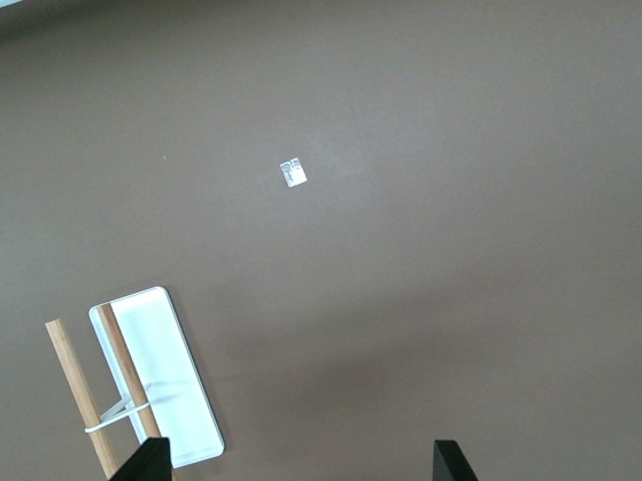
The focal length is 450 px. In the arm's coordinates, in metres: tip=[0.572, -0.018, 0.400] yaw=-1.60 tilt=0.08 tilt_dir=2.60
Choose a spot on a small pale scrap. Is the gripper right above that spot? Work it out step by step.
Small pale scrap: pixel (294, 172)
Where the gripper would land: (336, 279)
Gap right in the image: about -0.049 m
Gap up in the image: about 0.134 m
Image right, in the arm's axes = (cos(yaw), sin(yaw)) = (cos(-1.60), sin(-1.60)) = (-0.029, -1.000)
Image up, in the arm's axes = (-sin(yaw), cos(yaw)) = (1.000, -0.029)
Move = gap right * image right + gap up * image up = -0.049 * (-0.029, -1.000) + 0.134 * (1.000, -0.029) = (0.135, 0.045) m
Goal = tip + move = (0.572, -0.018) + (0.135, 0.045) = (0.707, 0.027) m
Length of the move = sqrt(0.135^2 + 0.045^2) = 0.142 m
Lined up (within 0.02 m)? 0.142 >= 0.02, so no
